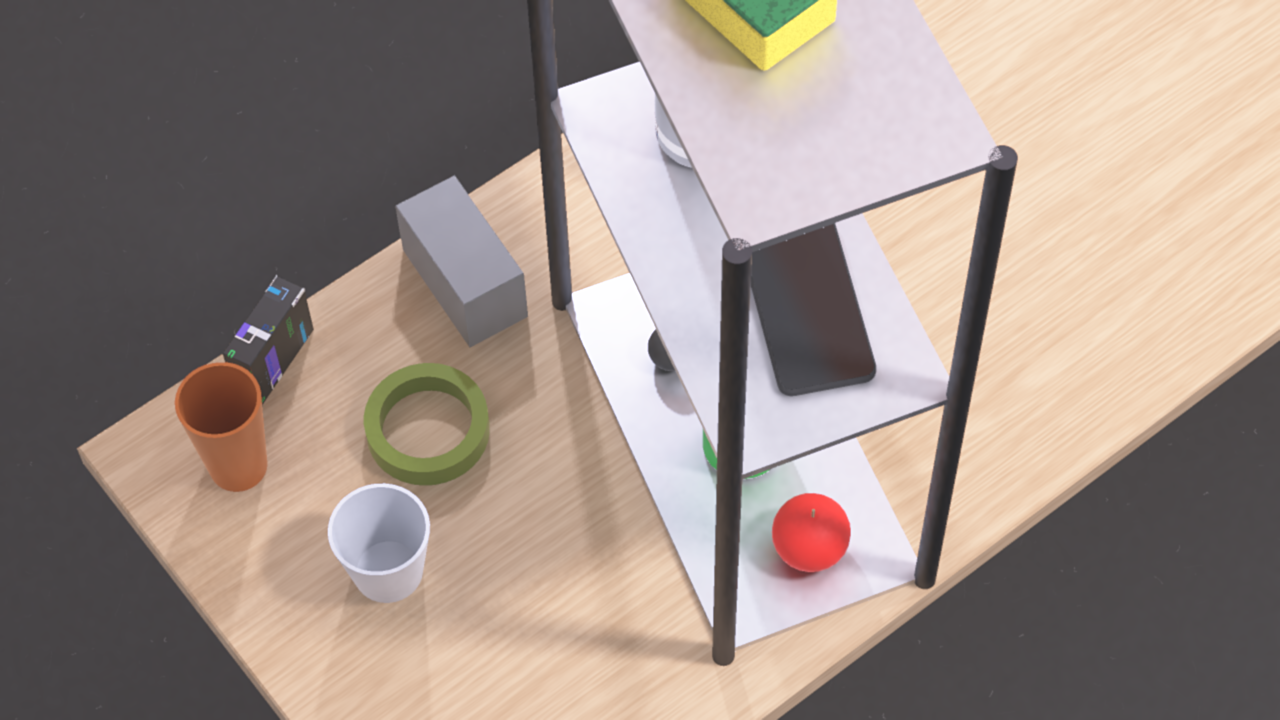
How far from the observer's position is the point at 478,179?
3.065 m

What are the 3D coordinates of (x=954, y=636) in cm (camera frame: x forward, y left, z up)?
(277.1, -32.8, -28.8)

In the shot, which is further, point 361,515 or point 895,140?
point 361,515

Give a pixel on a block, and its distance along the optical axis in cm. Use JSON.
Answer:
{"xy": [462, 261], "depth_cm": 219.7}

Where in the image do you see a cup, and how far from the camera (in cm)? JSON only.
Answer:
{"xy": [222, 412], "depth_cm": 215.4}

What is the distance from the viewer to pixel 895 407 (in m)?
1.858

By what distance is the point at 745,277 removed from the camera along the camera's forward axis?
5.211 ft

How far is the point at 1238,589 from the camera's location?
279.4 centimetres

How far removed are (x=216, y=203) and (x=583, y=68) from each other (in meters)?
0.459

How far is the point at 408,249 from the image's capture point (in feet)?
7.429

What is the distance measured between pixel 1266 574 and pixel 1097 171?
675 millimetres

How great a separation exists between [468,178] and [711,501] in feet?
3.283

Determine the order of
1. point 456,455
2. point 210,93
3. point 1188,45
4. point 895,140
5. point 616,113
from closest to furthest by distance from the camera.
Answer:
point 895,140 → point 616,113 → point 456,455 → point 1188,45 → point 210,93

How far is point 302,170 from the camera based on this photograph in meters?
3.074

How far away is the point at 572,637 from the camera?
2104 mm

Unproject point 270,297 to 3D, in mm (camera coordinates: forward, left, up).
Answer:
(2185, 304, 51)

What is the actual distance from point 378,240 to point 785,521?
1057mm

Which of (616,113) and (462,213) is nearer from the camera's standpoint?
(616,113)

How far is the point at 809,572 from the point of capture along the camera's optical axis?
212.1cm
